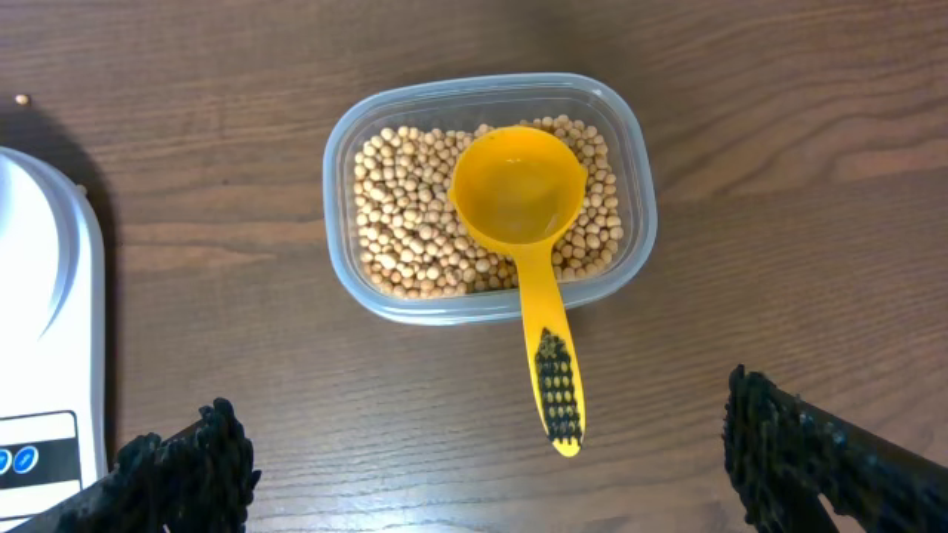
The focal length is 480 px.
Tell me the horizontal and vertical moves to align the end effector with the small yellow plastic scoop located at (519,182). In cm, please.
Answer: 2.5cm right; 0.5cm up
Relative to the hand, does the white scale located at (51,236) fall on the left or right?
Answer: left
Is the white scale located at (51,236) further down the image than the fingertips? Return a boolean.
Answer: false
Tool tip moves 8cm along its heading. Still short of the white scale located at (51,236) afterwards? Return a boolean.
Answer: true
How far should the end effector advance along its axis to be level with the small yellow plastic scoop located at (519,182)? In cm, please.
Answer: roughly 17.5cm
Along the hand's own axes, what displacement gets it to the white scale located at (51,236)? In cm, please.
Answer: 23.2cm left; 2.4cm down; 17.2cm forward
